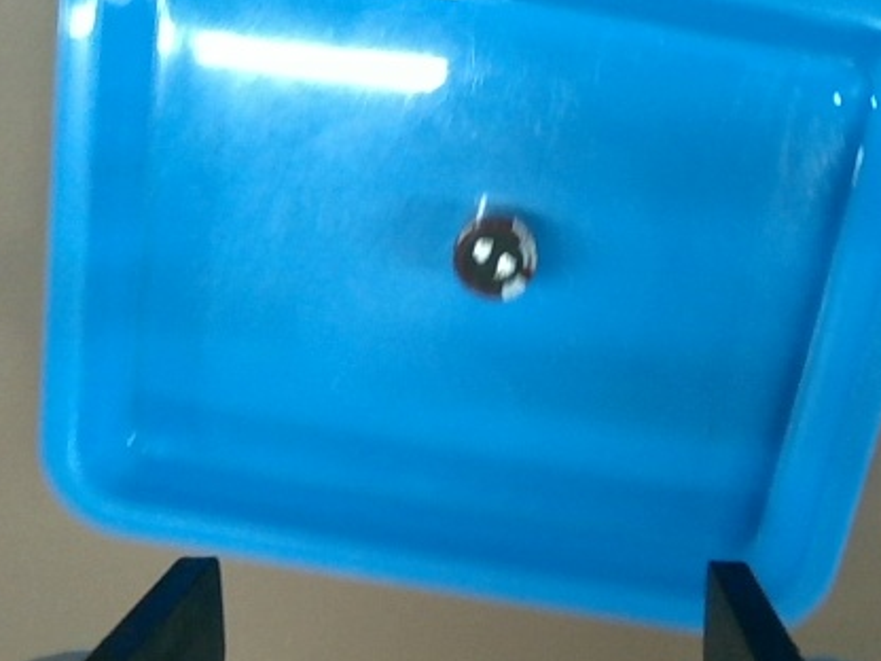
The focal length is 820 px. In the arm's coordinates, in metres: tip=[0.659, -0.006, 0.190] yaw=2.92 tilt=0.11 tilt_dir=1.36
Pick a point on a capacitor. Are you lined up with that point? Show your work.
Capacitor: pixel (494, 253)
Where the gripper would land: (490, 355)
Offset right in the picture ≈ 0.005 m
Offset up in the picture ≈ 0.051 m
Picture right, in the arm's axes = (cos(yaw), sin(yaw)) = (cos(2.92), sin(2.92)) = (-0.976, 0.220)
Picture up, in the arm's axes = (-sin(yaw), cos(yaw)) = (-0.220, -0.976)
Move = offset right × picture right + offset up × picture up = 0.005 × (-0.976, 0.220) + 0.051 × (-0.220, -0.976) = (-0.016, -0.049) m
Goal = tip + move = (0.659, -0.006) + (-0.016, -0.049) = (0.643, -0.055) m
Distance to move = √((-0.016)² + (-0.049)²) = 0.052 m
Lined up (within 0.02 m)? 0.052 ≥ 0.02, so no
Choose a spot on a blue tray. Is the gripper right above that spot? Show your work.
Blue tray: pixel (829, 479)
Where the gripper would land: (490, 355)
Offset right in the picture ≈ 0.139 m
Offset up in the picture ≈ -0.050 m
Picture right, in the arm's axes = (cos(yaw), sin(yaw)) = (cos(2.92), sin(2.92)) = (-0.976, 0.220)
Picture up, in the arm's axes = (-sin(yaw), cos(yaw)) = (-0.220, -0.976)
Move = offset right × picture right + offset up × picture up = 0.139 × (-0.976, 0.220) + (-0.050) × (-0.220, -0.976) = (-0.125, 0.079) m
Goal = tip + move = (0.659, -0.006) + (-0.125, 0.079) = (0.534, 0.073) m
Distance to move = √((-0.125)² + 0.079²) = 0.148 m
Lined up (within 0.02 m)? 0.148 ≥ 0.02, so no
